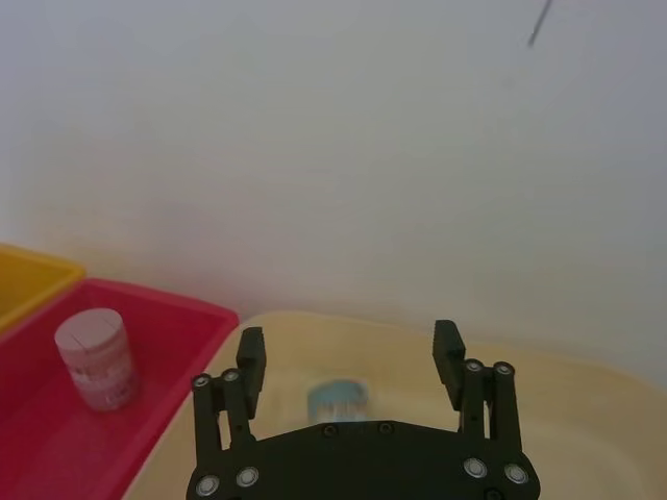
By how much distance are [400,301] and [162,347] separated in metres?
0.242

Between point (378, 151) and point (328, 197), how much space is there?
61 millimetres

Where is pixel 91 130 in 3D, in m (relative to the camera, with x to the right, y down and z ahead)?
(-0.234, -0.115, 0.389)

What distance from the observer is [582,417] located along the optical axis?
0.340 m

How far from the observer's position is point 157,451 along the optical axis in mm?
254

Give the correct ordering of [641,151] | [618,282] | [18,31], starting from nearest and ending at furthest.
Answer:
[641,151] < [618,282] < [18,31]

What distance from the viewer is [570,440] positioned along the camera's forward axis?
1.111ft

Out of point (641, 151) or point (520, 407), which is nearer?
point (641, 151)

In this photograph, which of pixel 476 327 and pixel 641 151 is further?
pixel 476 327

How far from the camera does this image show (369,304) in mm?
404

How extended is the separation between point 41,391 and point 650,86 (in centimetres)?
53.2

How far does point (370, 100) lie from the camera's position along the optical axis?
0.307 meters

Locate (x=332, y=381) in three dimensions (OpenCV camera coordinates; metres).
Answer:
(-0.002, 0.123, 0.382)

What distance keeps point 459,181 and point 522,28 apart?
0.110 m

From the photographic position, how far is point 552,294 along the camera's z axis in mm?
346

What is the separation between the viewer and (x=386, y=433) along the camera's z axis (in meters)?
0.112

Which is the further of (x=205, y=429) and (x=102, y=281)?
(x=102, y=281)

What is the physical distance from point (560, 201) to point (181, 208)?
33.9 cm

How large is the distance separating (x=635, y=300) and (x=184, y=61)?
1.355 feet

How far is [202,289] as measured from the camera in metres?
0.458

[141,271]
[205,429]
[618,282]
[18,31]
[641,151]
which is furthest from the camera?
[141,271]

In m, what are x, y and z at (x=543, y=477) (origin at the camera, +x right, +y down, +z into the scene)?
(0.161, 0.176, 0.314)

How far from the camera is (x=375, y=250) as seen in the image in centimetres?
37.3
